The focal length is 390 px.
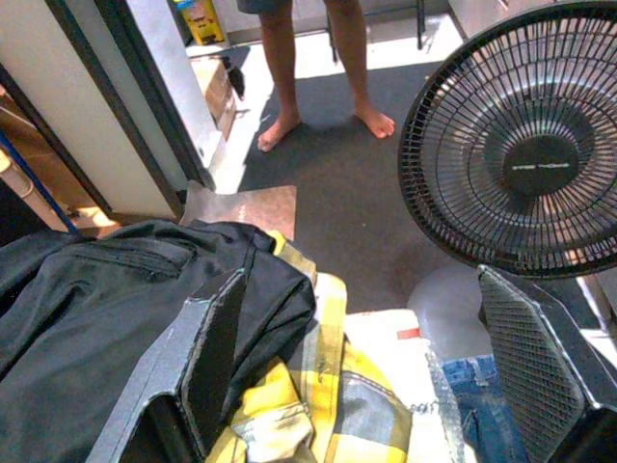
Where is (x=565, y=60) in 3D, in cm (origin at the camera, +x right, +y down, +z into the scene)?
(26.8, -18.1, 41.1)

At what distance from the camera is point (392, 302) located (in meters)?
0.887

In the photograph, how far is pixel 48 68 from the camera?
884 millimetres

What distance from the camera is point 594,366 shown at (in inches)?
2.75

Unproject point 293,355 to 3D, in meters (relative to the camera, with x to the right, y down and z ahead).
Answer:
(-0.012, 0.082, 0.260)

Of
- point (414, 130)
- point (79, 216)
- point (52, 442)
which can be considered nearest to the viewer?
point (52, 442)

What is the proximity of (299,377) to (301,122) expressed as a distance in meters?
1.246

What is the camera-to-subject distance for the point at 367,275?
940 mm

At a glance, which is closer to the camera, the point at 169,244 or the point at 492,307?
the point at 492,307

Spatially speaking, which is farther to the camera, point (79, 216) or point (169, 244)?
point (79, 216)

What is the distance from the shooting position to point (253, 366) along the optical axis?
23.9 cm

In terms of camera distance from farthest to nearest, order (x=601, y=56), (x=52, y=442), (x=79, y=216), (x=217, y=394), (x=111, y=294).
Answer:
(x=79, y=216) → (x=601, y=56) → (x=111, y=294) → (x=52, y=442) → (x=217, y=394)

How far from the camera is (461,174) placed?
0.506 metres

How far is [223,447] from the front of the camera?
0.735 ft

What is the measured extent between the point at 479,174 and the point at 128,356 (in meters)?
0.441

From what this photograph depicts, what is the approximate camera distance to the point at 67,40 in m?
0.833

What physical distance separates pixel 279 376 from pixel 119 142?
0.921 meters

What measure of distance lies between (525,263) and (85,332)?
532 millimetres

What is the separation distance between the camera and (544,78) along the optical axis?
0.425m

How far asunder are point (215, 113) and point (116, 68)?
428 mm

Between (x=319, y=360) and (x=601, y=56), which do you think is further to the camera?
(x=601, y=56)

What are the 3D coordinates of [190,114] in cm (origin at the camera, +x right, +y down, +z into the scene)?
(-34.7, -33.7, 112.7)
